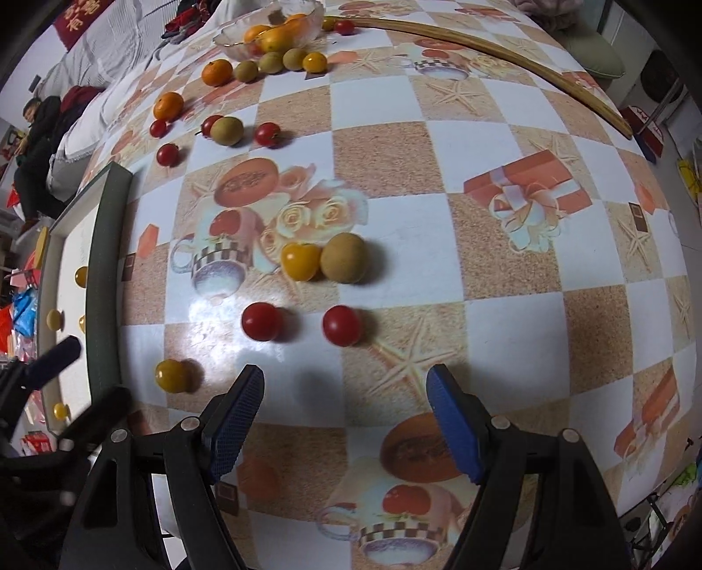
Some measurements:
[request] Judge whether the yellow tomato at [301, 261] lies more than 0.3 metres away from the camera. Yes or no?
[reply] no
[request] need distance the yellow tomato at [301, 261] to the spot at [262, 465]
[reply] They're about 0.121 metres apart.
[request] Find the real distance, not the image one, between the brown longan at [343, 257] and the spot at [346, 285].
[reply] My estimate is 0.023 metres.
[request] Compared with the spot at [237, 155], is the brown longan at [343, 257] farther from the camera? Yes or no?
[reply] no
[request] Given the spot at [262, 465] and the spot at [414, 87], return the one closer to the camera.
[reply] The closer one is the spot at [262, 465].
[request] please estimate depth for the spot at [346, 285]
[reply] 0.143 metres or so.
